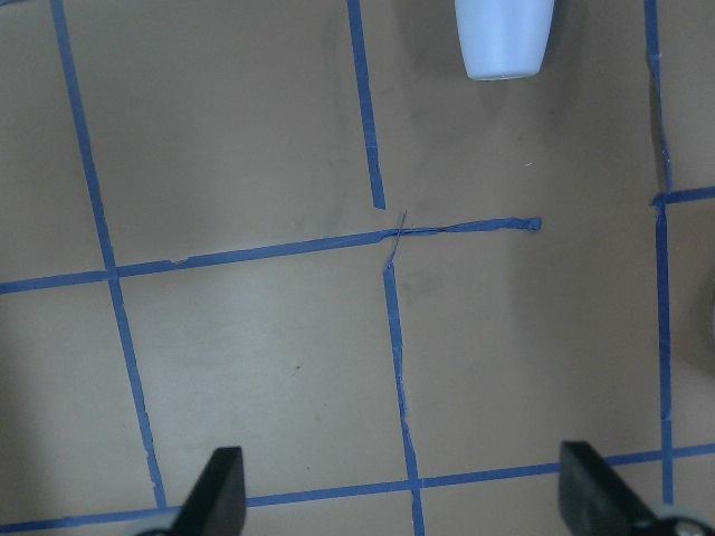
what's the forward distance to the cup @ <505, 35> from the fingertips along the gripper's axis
Around 0.221 m to go.

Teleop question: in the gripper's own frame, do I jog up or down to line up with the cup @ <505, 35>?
The gripper should go up.

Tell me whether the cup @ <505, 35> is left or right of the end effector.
right

